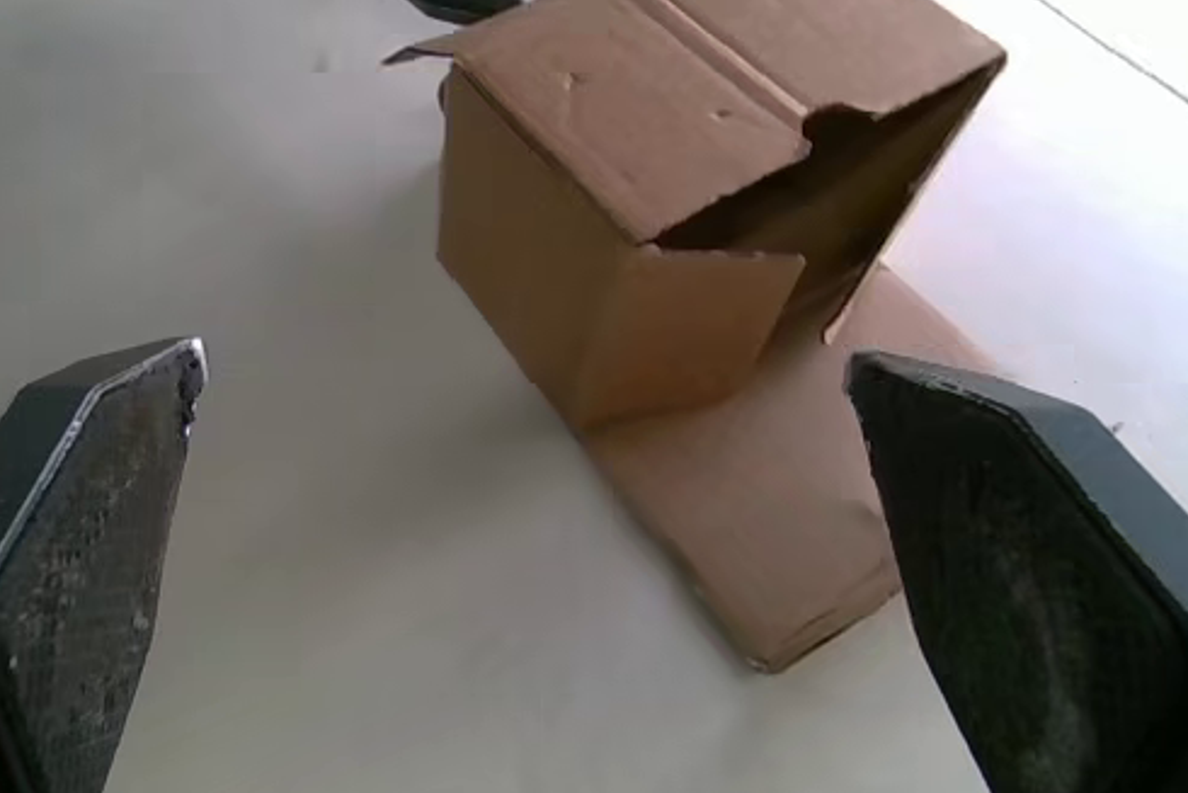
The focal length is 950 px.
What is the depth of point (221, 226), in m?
0.27
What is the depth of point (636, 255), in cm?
18.1
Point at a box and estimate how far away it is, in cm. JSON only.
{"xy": [699, 137], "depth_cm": 19.4}
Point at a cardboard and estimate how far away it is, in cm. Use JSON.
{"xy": [752, 488], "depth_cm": 21.2}
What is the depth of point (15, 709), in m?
0.06
